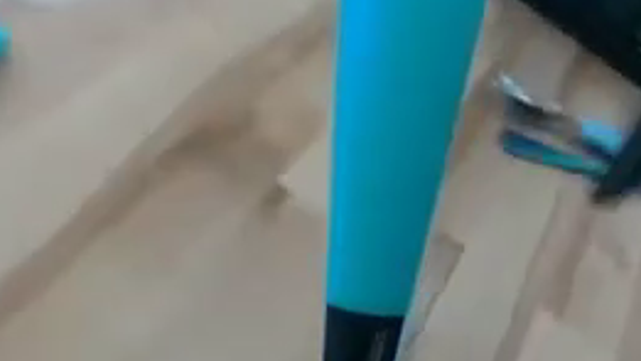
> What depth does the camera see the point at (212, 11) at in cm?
42.1 cm
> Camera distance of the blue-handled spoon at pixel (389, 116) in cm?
7.8 cm
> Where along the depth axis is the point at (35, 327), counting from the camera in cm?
25.4 cm
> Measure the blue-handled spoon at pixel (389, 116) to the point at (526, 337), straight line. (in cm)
30.4 cm
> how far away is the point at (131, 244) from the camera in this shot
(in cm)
29.5 cm
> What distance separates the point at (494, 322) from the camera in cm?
35.6 cm
